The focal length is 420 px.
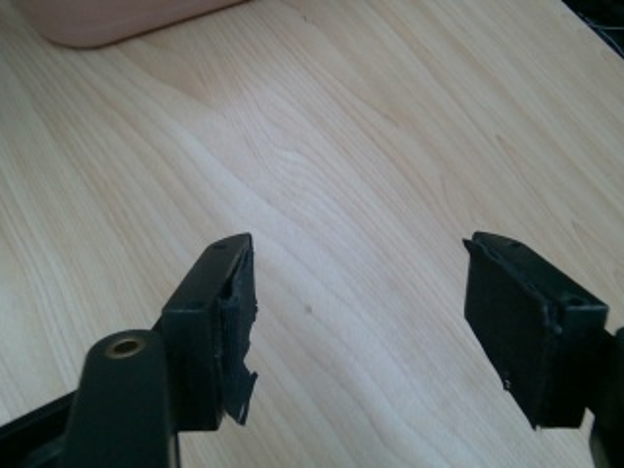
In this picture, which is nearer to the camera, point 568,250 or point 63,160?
point 63,160

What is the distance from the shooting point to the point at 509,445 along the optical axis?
20.1 centimetres

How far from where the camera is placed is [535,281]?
7.4 centimetres

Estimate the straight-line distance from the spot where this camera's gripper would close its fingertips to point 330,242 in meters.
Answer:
0.116

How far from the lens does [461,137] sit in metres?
0.280

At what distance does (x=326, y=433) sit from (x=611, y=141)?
298mm

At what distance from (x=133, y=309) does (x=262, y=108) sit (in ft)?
0.447

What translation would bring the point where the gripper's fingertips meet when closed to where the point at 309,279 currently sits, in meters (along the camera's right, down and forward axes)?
(-0.014, 0.015, 0.105)

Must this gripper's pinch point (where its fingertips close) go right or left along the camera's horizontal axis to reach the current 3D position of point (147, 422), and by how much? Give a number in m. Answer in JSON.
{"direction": "left", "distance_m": 0.032}

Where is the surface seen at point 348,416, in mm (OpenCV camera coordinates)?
(17, 83, 192)

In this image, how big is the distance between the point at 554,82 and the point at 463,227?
172mm

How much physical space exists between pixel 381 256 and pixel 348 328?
4.5 cm

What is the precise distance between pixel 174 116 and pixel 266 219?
0.266 ft

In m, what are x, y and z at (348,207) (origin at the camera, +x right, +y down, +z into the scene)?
(0.021, -0.015, 0.239)

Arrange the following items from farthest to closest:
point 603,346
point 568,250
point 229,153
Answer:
point 568,250, point 229,153, point 603,346

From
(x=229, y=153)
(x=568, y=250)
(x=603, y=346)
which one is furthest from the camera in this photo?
(x=568, y=250)

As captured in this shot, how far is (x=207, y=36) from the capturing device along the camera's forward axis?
0.890ft

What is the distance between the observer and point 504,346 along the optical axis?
81 millimetres

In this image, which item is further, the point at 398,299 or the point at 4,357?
the point at 398,299

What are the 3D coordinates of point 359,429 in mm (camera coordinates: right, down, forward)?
(22, 89, 191)

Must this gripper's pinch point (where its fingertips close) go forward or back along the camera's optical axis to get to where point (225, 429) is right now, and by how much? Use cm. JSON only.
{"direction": "forward", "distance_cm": 6.8}

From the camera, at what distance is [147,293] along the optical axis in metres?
0.198

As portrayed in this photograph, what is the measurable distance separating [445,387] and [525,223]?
12.0 cm

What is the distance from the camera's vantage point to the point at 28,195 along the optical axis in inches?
8.08

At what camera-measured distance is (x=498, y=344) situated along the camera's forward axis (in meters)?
0.083

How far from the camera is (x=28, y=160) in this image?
21.3 cm

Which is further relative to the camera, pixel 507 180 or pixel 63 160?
pixel 507 180
